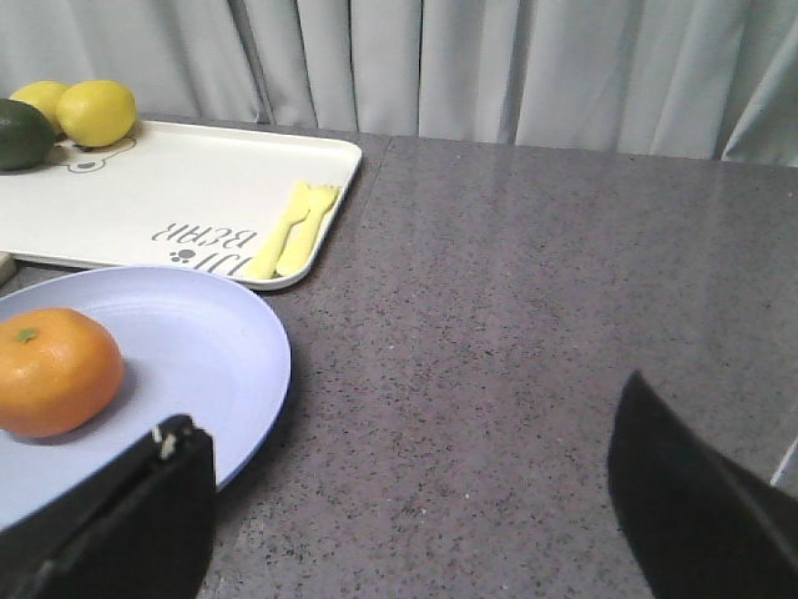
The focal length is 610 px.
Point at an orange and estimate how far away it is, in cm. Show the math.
Pixel: (62, 367)
Opposite edges: (62, 308), (62, 432)
Size in the image = 432 - 308 = 124 px
True size ≈ 7.0 cm
Depth = focal length × true size / size in the image = 610 × 7.0 / 124 = 34.4 cm
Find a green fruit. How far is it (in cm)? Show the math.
Pixel: (26, 131)
Opposite edges: (27, 104), (27, 167)
Size in the image = 167 - 104 = 63 px
True size ≈ 6.1 cm
Depth = focal length × true size / size in the image = 610 × 6.1 / 63 = 59.1 cm
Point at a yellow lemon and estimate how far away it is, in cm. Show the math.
Pixel: (95, 111)
Opposite edges: (96, 80), (96, 146)
Size in the image = 146 - 80 = 66 px
True size ≈ 6.7 cm
Depth = focal length × true size / size in the image = 610 × 6.7 / 66 = 61.9 cm
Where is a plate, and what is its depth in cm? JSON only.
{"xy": [203, 343], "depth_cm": 41.7}
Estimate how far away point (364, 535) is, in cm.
31.4
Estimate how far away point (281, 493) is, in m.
0.33
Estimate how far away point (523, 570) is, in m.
0.30
